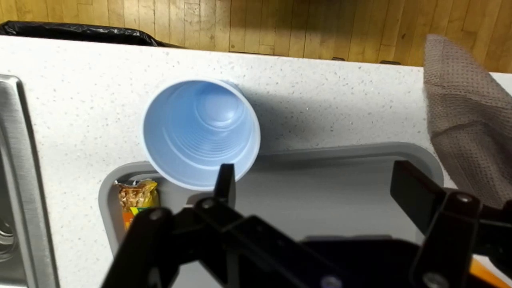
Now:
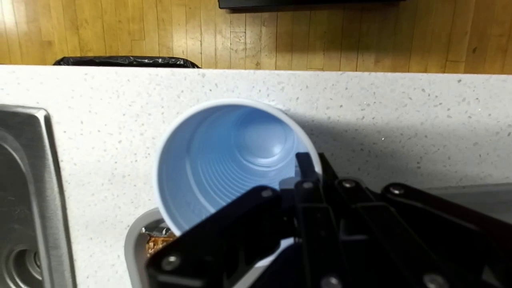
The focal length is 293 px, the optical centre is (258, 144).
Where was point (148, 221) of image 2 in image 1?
[120, 174]
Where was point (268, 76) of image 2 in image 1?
[221, 57]
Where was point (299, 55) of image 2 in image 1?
[252, 31]
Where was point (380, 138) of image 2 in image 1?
[305, 108]
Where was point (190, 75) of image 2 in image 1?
[156, 53]
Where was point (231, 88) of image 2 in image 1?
[190, 65]
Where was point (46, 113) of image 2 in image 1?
[18, 80]
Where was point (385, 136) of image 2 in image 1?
[309, 106]
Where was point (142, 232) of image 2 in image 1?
[115, 184]
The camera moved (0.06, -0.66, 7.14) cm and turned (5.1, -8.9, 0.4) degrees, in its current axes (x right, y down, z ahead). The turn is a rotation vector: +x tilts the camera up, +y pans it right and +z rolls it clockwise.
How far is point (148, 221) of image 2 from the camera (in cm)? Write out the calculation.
In image 1: (120, 174)
Lens distortion: small
With the camera's turn undone = (120, 174) rotated by (-5.1, 8.9, -0.4) degrees = (171, 199)
Parallax in x = 171 − 148 = 23 px
Pixels from centre = 171 − 258 = -87 px
Depth = (focal length × move right − pixels from centre × move ahead) / parallax = (293 × 0.06 − (-87) × 7.14) / 23 = (17.58 − (-621.18)) / 23 = 638.76 / 23 = 27.8 cm
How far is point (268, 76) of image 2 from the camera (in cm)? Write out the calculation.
In image 1: (221, 57)
Lens distortion: small
With the camera's turn undone = (221, 57) rotated by (-5.1, 8.9, -0.4) degrees = (267, 85)
Parallax in y = 85 − 76 = 9 px, too small to triangulate
Depth ≈ 24.4 cm
